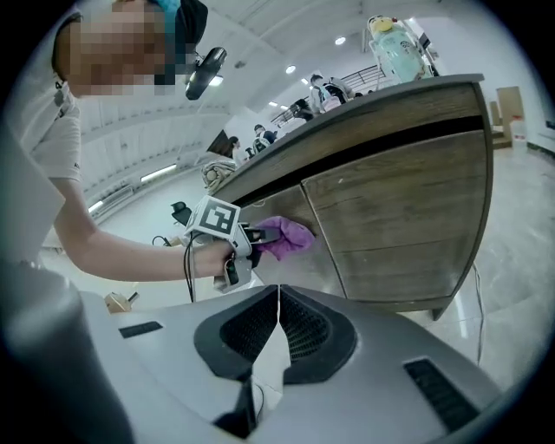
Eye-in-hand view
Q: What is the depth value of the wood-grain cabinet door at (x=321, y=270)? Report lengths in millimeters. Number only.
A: 368
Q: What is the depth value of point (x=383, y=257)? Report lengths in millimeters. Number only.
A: 249
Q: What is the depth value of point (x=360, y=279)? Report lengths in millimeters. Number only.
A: 315
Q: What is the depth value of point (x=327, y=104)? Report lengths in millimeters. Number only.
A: 411
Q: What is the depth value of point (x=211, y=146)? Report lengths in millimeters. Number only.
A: 4022
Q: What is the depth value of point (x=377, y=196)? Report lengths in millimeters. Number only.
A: 197
